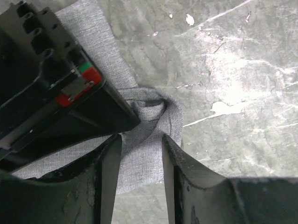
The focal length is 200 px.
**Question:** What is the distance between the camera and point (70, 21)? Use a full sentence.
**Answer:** Seen from the camera, point (70, 21) lies at a depth of 0.149 meters.

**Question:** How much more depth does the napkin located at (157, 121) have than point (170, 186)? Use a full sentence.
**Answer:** Depth-wise, the napkin located at (157, 121) exceeds point (170, 186) by 0.070 meters.

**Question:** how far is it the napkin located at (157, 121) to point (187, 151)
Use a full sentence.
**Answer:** The napkin located at (157, 121) and point (187, 151) are 0.048 meters apart.

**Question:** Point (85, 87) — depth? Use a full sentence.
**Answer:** The distance between the camera and point (85, 87) comes out to 0.083 meters.

